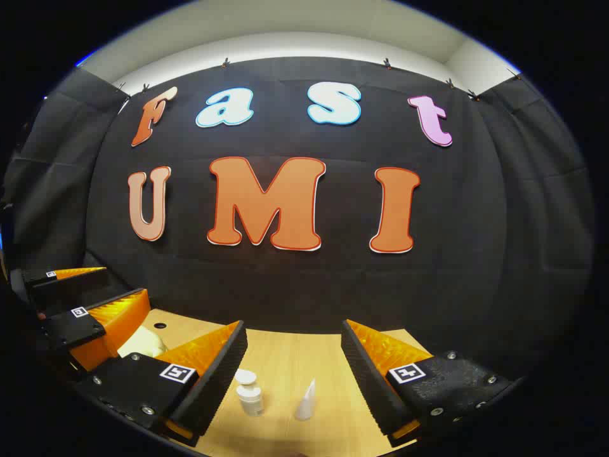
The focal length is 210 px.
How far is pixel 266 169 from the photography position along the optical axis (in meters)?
0.598

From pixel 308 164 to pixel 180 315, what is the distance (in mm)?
833

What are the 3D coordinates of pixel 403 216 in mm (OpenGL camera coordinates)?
(324, 45, -608)

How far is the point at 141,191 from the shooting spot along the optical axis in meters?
0.599

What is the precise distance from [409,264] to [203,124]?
0.928 m

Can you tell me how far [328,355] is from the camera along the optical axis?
53.7 centimetres

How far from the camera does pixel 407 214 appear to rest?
23.92 inches

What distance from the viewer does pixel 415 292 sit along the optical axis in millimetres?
635

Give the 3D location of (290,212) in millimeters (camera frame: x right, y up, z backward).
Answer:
(-42, 55, -601)

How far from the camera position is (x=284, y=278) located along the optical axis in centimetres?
63.1

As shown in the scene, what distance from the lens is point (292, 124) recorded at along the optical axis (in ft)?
1.940

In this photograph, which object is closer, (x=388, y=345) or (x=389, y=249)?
(x=388, y=345)

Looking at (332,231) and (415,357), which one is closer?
(415,357)

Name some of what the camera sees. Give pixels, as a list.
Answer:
- slim white pointed tube (306, 402)
- round cap (250, 394)

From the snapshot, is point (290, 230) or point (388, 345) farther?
point (290, 230)

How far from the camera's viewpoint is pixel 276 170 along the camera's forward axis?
59.7cm

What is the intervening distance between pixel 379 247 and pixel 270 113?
625 millimetres

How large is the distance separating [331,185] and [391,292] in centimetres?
45.7
